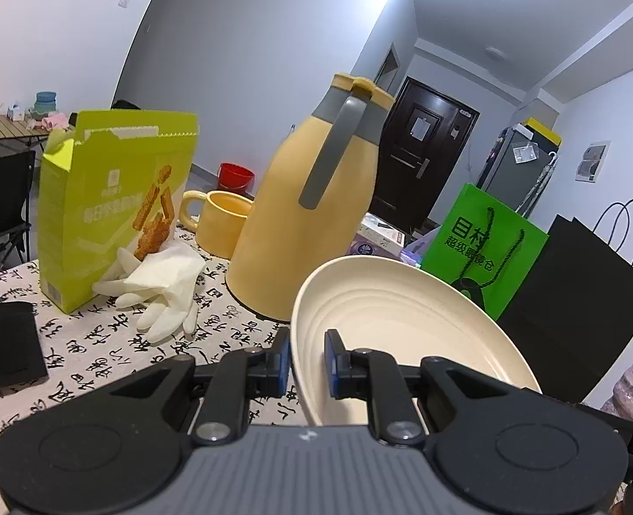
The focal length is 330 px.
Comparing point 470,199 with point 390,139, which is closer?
point 470,199

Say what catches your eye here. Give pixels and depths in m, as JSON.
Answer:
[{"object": "open lime-green snack box", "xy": [110, 208], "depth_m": 0.276}]

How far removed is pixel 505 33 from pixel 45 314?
3894mm

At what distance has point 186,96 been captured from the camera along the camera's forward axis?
116.44 inches

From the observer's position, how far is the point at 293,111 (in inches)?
106.23

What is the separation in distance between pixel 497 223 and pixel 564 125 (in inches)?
130.46

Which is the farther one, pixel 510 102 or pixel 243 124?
pixel 510 102

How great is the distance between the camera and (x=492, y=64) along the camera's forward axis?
331.7 centimetres

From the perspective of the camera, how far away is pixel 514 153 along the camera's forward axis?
2588 mm

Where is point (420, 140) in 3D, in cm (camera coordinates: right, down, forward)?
(155.7, -174.4, 447.9)

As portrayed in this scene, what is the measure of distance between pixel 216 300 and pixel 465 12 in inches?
146.71

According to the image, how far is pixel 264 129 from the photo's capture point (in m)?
2.82

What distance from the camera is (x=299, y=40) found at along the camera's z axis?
248.5 cm

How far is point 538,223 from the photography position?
2392 mm

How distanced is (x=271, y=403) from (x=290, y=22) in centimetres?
317.2

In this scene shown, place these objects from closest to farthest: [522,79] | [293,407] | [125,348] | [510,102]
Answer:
1. [125,348]
2. [293,407]
3. [522,79]
4. [510,102]

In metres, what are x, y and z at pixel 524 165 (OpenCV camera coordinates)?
(1.994, -0.868, 2.574)

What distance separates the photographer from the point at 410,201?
4722 millimetres
